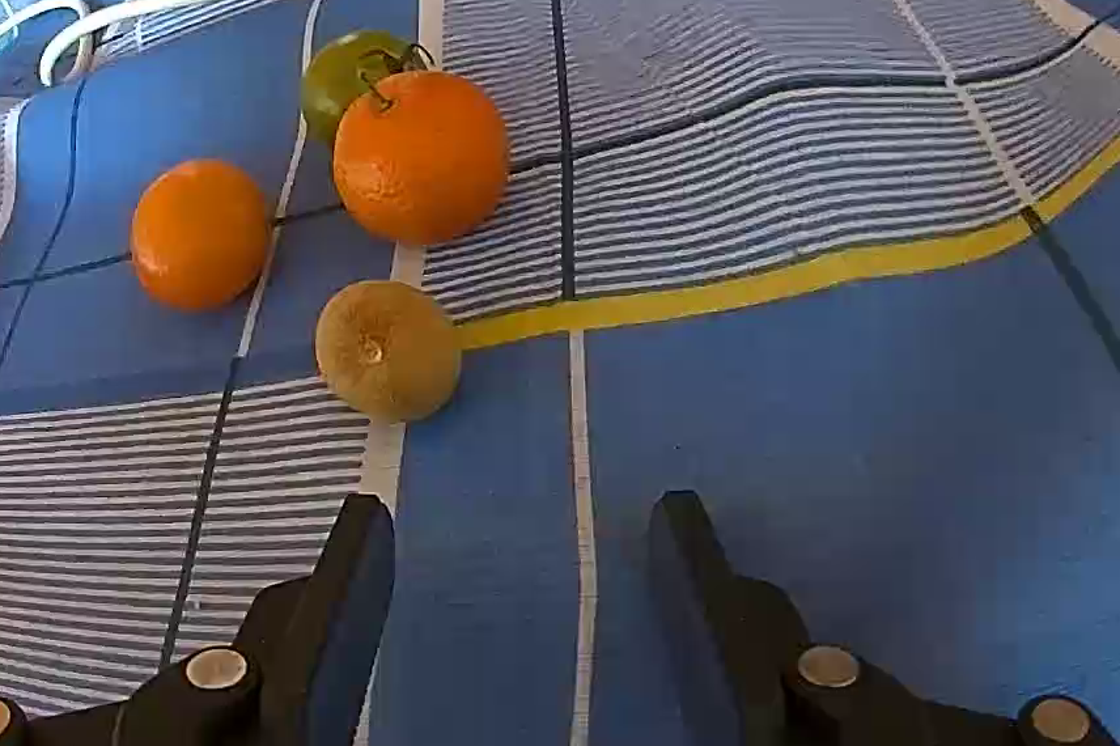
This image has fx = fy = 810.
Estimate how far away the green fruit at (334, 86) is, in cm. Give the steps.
True span: about 3.0 cm
Edge pixels: (304, 119), (385, 32)
Span in pixels = sqrt((385 - 304)^2 + (119 - 32)^2) = 119 px
Distance = focal length * true span / span in pixels = 810 * 3.0 / 119 = 20.4 cm
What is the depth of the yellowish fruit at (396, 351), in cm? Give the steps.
True span: about 2.7 cm
Edge pixels: (315, 351), (459, 351)
Span in pixels = 459 - 315 = 144 px
Distance = focal length * true span / span in pixels = 810 * 2.7 / 144 = 15.2 cm
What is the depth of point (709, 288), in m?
0.150
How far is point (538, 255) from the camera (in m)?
0.168
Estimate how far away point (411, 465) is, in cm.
14.7
